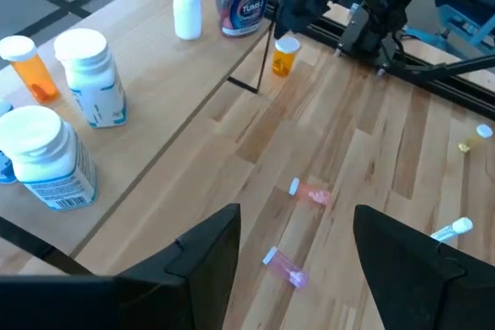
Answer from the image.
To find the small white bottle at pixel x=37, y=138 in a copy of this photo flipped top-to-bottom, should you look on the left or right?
left
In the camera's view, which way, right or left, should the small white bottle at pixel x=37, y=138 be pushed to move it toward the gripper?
right
